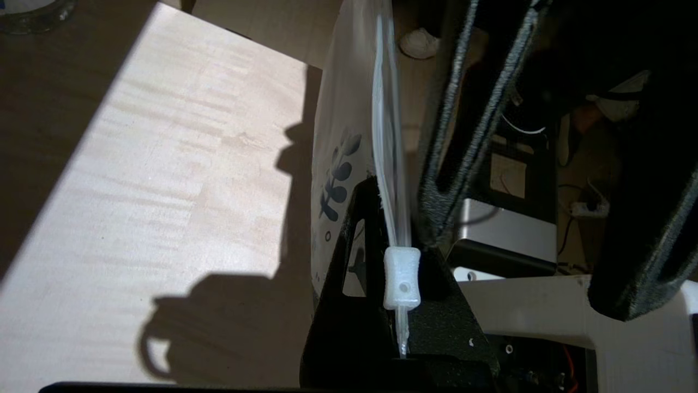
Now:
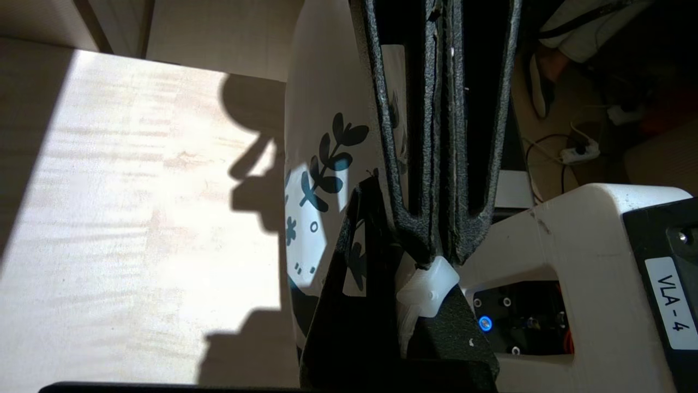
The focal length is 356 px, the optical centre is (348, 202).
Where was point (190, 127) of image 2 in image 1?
[255, 109]
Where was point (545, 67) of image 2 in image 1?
[577, 118]
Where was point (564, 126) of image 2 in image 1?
[580, 179]
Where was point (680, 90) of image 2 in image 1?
out of view
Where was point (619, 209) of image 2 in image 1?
[689, 309]
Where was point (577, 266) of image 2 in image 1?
[623, 350]
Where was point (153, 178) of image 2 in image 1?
[209, 152]
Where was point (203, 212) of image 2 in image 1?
[252, 199]
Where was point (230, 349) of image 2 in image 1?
[251, 345]
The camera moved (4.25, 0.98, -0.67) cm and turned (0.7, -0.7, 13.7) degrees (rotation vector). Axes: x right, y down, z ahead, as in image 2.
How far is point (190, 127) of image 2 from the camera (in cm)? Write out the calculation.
Same point in image 1: (255, 109)
Lens distortion: small
Without the rotation = (255, 109) rotated by (-0.7, 0.7, -13.7) degrees = (241, 138)
Disparity in x = 241 - 190 = 51 px
Pixels from centre = 241 - 348 = -107 px
Depth = (focal length * move right - pixels from centre * move ahead) / disparity = (356 * 4.25 - (-107) * (-0.67)) / 51 = (1513 - 71.69) / 51 = 1441.31 / 51 = 28.3 cm
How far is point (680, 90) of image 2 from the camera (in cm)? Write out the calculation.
Same point in image 1: out of view, so can't triangulate
Depth: about 144.4 cm
